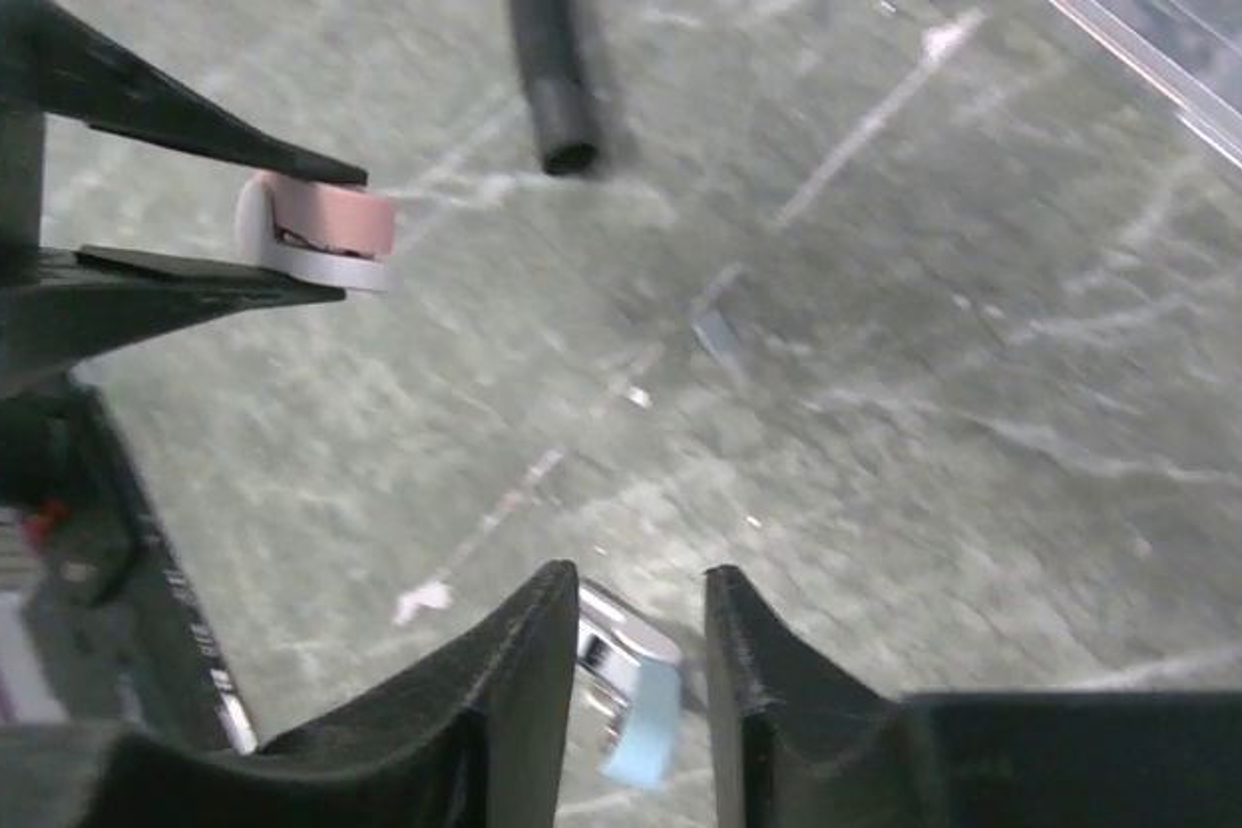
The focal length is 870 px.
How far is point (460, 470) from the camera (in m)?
0.37
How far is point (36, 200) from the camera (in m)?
0.21
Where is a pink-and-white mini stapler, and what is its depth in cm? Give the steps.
Location: (315, 229)
Edges: (305, 282), (324, 186)
Size in the image = √((324 − 305)² + (282 − 186)²) = 98 px
True size ≈ 2.7 cm
Depth = focal length × true size / size in the image = 870 × 2.7 / 98 = 24.0 cm
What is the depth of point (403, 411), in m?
0.39
